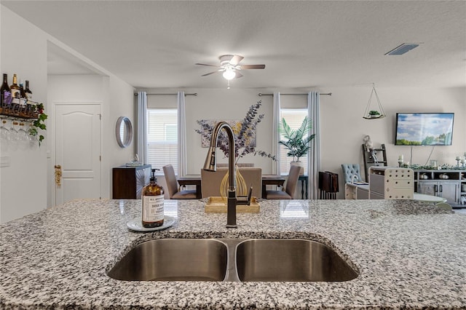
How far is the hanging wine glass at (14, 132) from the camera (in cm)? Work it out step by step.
Endpoints: (13, 120), (13, 142)
True size: about 21.1 cm
Size in pixels = 142 - 120 = 22 px
Focal length: about 250 px
Depth = focal length * true size / size in pixels = 250 * 21.1 / 22 = 239.8 cm
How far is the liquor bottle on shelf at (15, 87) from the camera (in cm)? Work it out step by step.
Endpoints: (13, 73), (18, 98)
True size: about 23.2 cm
Size in pixels = sqrt((18 - 13)^2 + (98 - 73)^2) = 25 px
Depth = focal length * true size / size in pixels = 250 * 23.2 / 25 = 232.0 cm
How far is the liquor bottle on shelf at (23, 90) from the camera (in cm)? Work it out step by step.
Endpoints: (20, 83), (23, 98)
True size: about 14.6 cm
Size in pixels = sqrt((23 - 20)^2 + (98 - 83)^2) = 15 px
Depth = focal length * true size / size in pixels = 250 * 14.6 / 15 = 243.3 cm
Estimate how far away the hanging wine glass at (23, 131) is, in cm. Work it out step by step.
Endpoints: (20, 121), (24, 140)
True size: about 19.4 cm
Size in pixels = sqrt((24 - 20)^2 + (140 - 121)^2) = 19 px
Depth = focal length * true size / size in pixels = 250 * 19.4 / 19 = 255.3 cm
